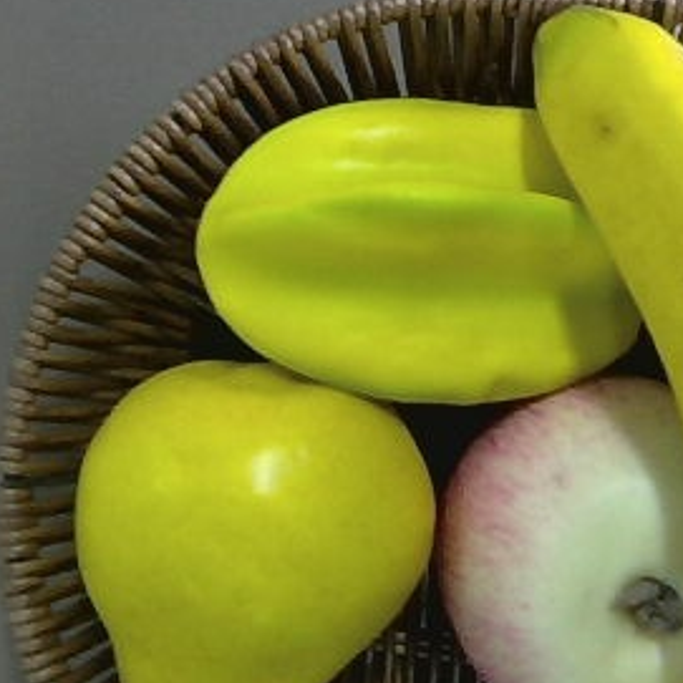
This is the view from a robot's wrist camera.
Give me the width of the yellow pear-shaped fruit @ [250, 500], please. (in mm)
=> 71
